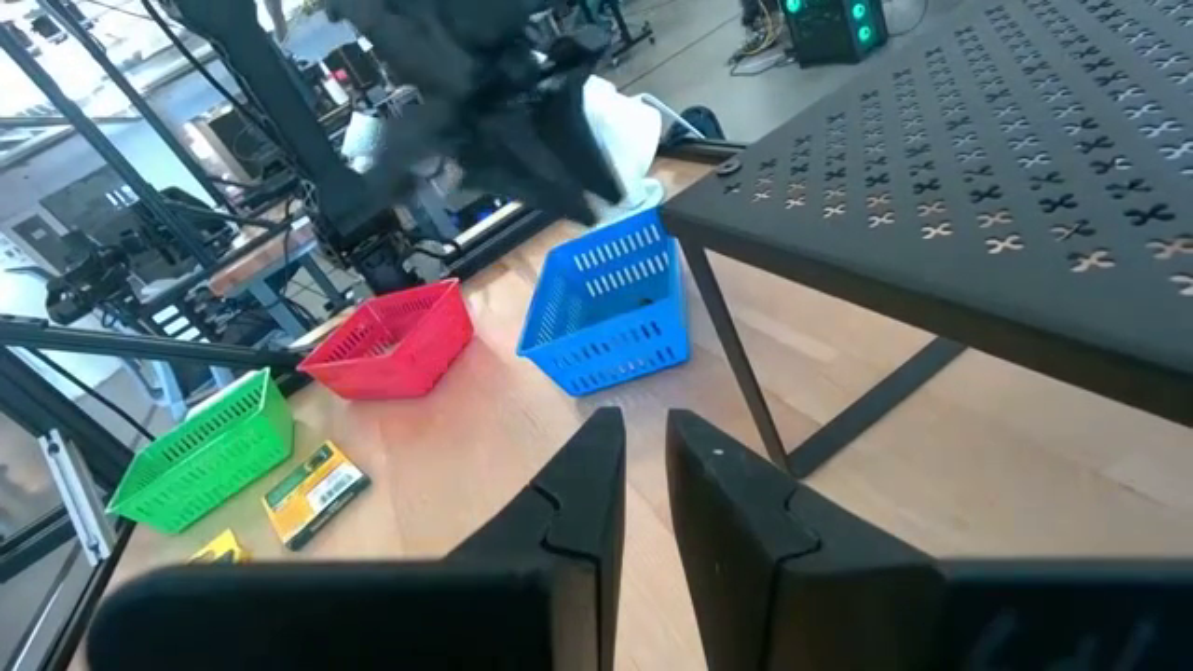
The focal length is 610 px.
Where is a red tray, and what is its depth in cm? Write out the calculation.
Position in the image: (375, 373)
Opposite edges: (301, 370), (471, 328)
Size in pixels = sqrt((471 - 301)^2 + (370 - 328)^2) = 175 px
Actual size: about 16.8 cm
Depth = focal length * actual size / size in pixels = 610 * 16.8 / 175 = 58.6 cm
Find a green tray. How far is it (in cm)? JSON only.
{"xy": [230, 444], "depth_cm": 53.9}
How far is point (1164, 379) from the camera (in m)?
0.09
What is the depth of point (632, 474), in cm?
34.5
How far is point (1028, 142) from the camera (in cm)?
14.9
